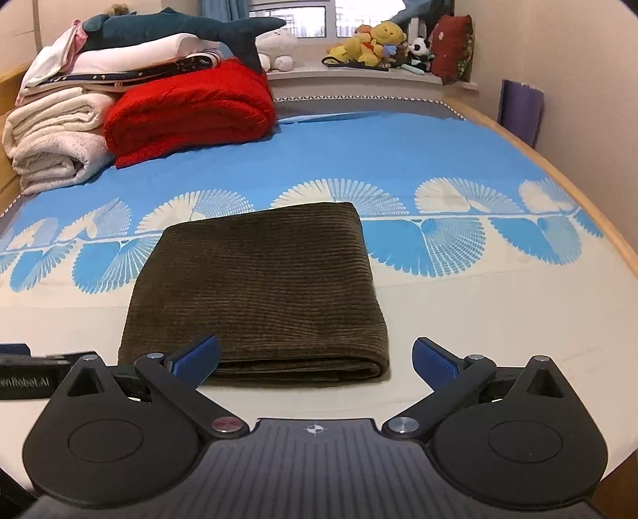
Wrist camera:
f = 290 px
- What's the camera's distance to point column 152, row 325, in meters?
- Approximately 0.331m
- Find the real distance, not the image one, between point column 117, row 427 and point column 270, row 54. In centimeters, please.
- Approximately 148.1cm
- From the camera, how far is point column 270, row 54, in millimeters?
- Approximately 1116mm
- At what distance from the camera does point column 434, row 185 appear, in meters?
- Approximately 0.631m
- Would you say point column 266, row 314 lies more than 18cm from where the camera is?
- Yes
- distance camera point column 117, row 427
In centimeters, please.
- Approximately 4.8cm
